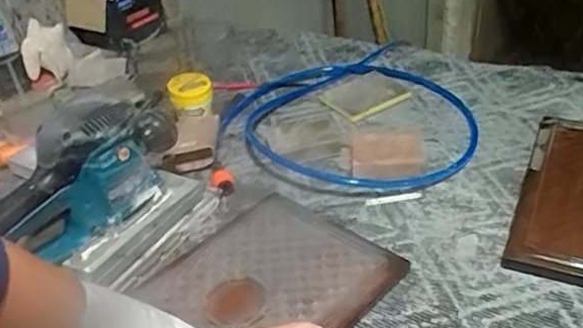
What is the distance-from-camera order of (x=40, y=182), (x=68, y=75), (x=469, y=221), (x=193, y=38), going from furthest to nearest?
(x=193, y=38), (x=68, y=75), (x=469, y=221), (x=40, y=182)

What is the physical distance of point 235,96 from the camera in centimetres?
102.9

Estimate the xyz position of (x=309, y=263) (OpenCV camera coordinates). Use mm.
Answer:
(20, 110, 614)

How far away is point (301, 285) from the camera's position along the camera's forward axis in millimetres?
593

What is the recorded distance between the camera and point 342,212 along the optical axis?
712 millimetres

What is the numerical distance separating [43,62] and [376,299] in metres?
0.84

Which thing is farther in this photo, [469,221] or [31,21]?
[31,21]

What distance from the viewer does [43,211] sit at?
1.949 ft

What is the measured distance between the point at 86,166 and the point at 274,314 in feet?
0.80

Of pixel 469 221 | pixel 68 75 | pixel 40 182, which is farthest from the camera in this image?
pixel 68 75

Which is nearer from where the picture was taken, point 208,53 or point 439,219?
point 439,219

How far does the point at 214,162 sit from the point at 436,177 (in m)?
0.31

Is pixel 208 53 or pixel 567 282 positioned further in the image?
pixel 208 53

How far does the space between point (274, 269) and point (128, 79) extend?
0.61 m

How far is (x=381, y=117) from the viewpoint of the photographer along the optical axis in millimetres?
913

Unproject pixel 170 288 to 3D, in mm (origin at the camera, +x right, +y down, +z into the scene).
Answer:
(-127, 131, 596)

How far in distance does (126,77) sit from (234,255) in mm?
574

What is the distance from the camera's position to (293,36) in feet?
3.97

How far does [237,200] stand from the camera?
757 mm

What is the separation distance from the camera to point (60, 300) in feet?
1.25

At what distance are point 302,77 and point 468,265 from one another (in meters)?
0.54

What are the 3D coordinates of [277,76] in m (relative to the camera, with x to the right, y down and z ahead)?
(-0.026, -0.164, 1.066)

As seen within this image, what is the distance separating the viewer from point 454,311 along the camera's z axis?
0.56 metres
